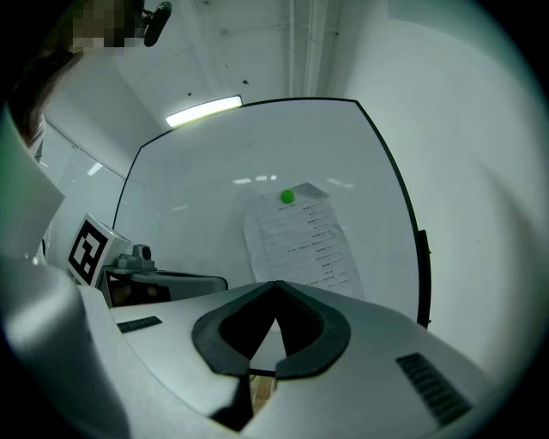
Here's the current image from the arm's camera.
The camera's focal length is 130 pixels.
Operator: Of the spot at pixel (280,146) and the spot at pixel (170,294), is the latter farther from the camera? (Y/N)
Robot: N
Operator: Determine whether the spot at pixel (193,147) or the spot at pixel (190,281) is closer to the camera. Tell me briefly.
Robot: That's the spot at pixel (190,281).
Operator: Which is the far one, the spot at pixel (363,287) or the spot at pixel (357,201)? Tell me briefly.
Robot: I'd go with the spot at pixel (357,201).
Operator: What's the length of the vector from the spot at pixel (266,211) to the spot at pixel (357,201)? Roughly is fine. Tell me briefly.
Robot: Just about 22 centimetres.
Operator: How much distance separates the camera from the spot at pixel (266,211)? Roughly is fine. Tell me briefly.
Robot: The spot at pixel (266,211) sits about 30 centimetres away.
